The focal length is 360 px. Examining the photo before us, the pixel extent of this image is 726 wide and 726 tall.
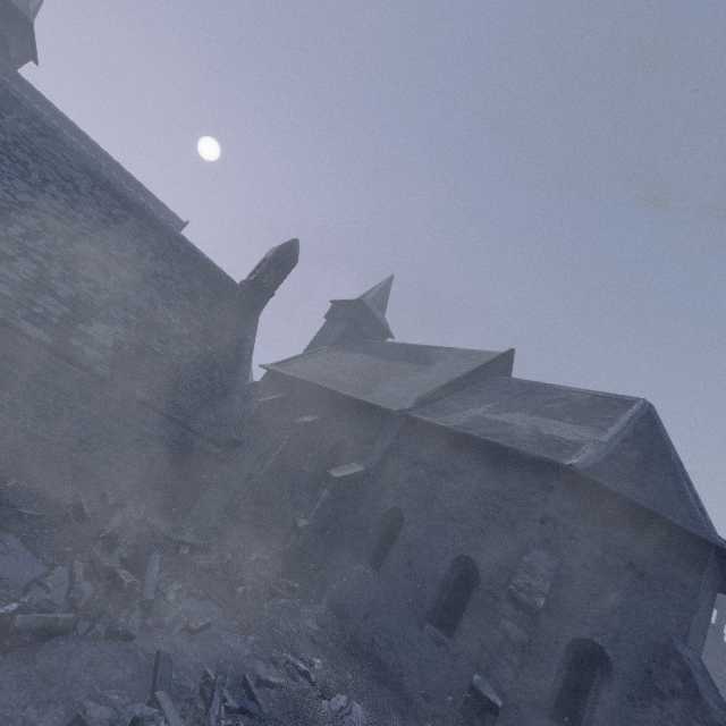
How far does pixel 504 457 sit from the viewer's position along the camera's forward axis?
1085 cm

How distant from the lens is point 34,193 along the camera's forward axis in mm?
11219

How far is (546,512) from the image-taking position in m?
9.29

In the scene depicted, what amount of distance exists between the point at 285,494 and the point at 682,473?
44.7 feet

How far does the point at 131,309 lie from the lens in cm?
1196

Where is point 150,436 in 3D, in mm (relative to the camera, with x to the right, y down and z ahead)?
(-6445, 2217, 11000)

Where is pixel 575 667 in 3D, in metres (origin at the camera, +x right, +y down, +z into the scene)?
(4.73, 6.77, 8.07)

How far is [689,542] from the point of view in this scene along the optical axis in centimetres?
867

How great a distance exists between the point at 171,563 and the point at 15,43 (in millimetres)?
30620

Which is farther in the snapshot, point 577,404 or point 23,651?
point 577,404

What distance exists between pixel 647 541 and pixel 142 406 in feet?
45.6

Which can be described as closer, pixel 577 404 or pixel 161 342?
pixel 161 342

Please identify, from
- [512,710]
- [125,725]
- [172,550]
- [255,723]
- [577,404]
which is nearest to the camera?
[125,725]

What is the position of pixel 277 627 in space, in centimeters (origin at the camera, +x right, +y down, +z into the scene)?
(-205, 633, 868)

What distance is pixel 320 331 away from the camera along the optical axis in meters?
29.1

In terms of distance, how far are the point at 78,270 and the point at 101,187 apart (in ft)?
16.5

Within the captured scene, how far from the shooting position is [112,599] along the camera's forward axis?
21.2ft

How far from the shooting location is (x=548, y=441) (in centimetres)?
1073

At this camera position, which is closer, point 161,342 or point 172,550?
point 172,550

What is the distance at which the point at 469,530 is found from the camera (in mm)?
10219

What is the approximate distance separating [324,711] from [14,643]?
17.5 ft

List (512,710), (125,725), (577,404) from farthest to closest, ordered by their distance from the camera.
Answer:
(577,404), (512,710), (125,725)

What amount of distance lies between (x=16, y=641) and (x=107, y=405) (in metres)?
6.52
